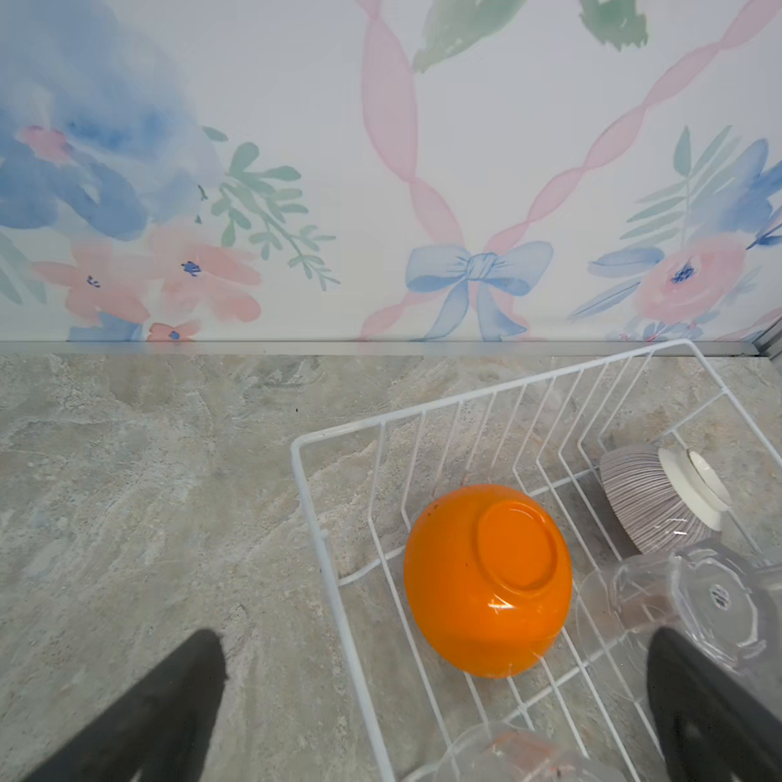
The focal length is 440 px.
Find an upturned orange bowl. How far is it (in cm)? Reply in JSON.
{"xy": [486, 578], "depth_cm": 25.9}
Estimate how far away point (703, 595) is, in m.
0.246
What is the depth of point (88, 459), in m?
0.296
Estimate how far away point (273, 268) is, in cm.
35.2
